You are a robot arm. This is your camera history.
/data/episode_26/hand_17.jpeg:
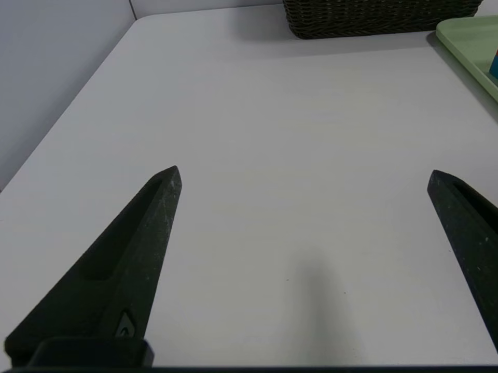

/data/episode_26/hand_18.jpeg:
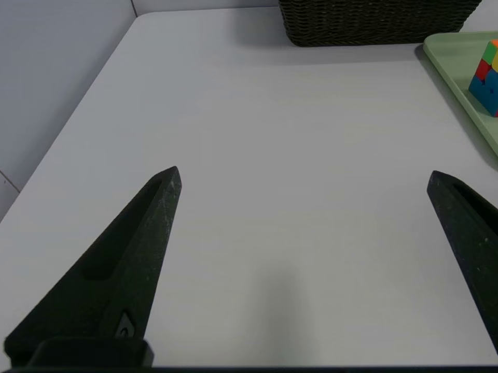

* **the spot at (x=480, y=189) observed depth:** 26.0 cm.
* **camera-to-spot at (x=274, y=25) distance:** 51.4 cm.
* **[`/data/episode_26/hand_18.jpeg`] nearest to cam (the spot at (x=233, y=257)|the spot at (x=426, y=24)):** The spot at (x=233, y=257).
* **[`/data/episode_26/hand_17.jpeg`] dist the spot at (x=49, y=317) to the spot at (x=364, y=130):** 26.7 cm.
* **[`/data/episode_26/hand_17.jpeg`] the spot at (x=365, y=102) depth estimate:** 31.4 cm.
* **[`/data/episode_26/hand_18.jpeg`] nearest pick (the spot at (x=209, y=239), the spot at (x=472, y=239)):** The spot at (x=472, y=239).
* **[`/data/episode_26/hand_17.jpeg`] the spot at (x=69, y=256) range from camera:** 22.8 cm.
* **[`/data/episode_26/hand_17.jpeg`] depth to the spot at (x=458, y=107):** 28.8 cm.
